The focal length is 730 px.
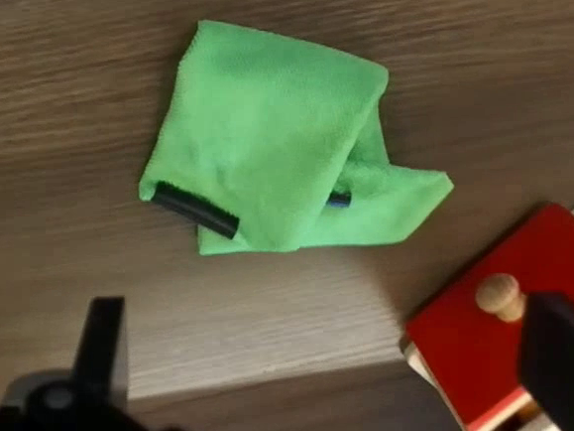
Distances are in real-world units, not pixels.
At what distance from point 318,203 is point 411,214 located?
0.170 feet

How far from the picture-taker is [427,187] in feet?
1.244

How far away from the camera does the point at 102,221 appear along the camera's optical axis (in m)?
0.401

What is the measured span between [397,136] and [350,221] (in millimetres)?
55

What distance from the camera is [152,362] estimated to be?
17.86 inches

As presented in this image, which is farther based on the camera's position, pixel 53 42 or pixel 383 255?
pixel 383 255

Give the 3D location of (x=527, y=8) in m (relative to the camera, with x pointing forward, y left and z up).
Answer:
(0.396, -0.123, 0.106)

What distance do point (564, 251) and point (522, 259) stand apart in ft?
0.082

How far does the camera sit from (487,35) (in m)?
0.398

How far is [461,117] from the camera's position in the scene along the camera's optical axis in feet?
1.365

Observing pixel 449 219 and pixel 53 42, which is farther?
pixel 449 219

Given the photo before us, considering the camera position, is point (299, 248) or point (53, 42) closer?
point (53, 42)

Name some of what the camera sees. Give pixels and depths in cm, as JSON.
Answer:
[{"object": "red drawer", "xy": [553, 255], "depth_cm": 40.1}, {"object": "towel", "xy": [274, 131], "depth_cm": 36.9}]

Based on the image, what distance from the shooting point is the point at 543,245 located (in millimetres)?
413

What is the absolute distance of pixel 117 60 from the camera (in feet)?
1.194

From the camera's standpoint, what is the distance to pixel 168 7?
358 millimetres

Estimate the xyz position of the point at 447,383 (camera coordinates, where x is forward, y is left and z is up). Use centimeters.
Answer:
(39.2, -8.4, -8.9)

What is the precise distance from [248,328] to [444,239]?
13.1 cm
